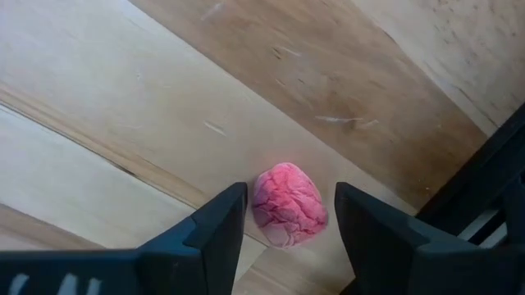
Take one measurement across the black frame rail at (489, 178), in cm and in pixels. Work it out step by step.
Actual size ≈ 1.8 cm
Endpoints: (469, 159), (502, 190)
Size in the image = √((502 − 469)² + (190 − 159)²) = 45 px
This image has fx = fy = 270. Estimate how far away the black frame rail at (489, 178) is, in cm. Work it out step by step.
Depth = focal length × actual size ÷ size in the image = 270 × 1.8 ÷ 45 = 10.8 cm
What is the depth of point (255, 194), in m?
0.102
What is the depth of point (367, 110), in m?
0.104
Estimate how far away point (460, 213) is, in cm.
11.2
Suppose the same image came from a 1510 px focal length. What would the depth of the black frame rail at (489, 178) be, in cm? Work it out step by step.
Depth = focal length × actual size ÷ size in the image = 1510 × 1.8 ÷ 45 = 60.4 cm
